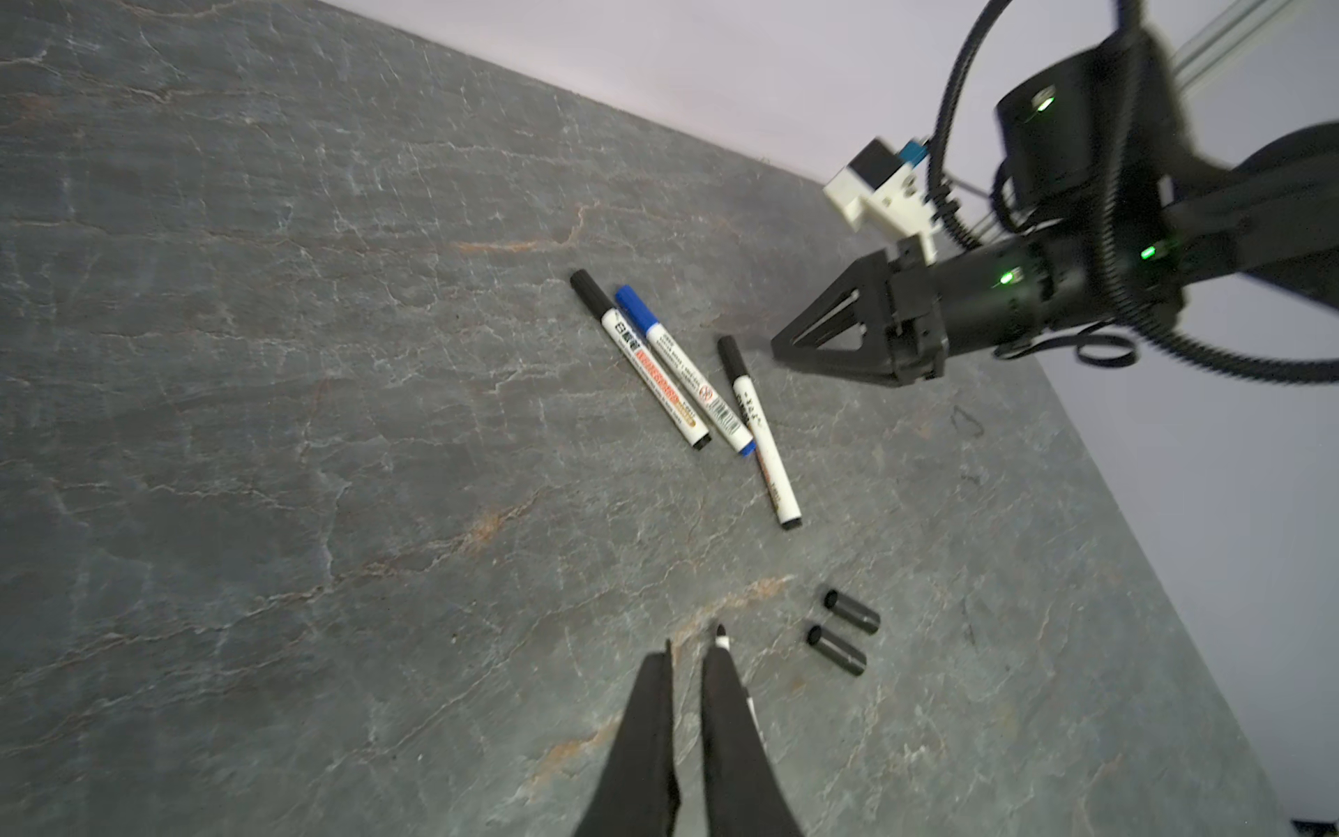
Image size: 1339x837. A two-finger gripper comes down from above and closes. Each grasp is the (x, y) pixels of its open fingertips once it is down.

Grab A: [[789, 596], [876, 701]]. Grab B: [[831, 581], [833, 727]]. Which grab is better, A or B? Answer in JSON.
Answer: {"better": "A", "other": "blocked"}

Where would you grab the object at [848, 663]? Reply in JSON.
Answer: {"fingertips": [[786, 605], [875, 697]]}

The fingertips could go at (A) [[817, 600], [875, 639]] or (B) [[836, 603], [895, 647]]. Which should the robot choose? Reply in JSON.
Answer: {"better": "A", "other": "finger_hits_object"}

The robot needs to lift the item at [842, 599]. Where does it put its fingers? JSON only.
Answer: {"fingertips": [[811, 582], [883, 641]]}

